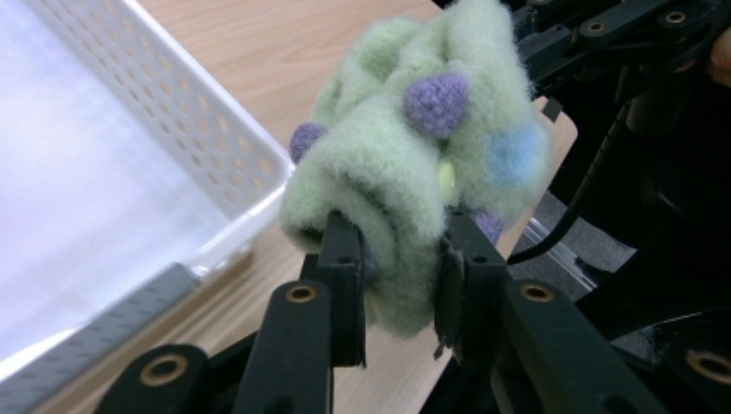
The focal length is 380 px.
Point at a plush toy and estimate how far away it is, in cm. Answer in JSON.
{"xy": [423, 142], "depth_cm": 9.1}
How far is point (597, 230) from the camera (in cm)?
137.4
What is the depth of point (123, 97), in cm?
23.9
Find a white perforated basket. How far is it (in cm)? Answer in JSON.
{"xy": [145, 169], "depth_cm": 22.9}
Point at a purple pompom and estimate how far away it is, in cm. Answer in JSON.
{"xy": [435, 97], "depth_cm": 8.7}
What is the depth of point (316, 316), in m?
0.062
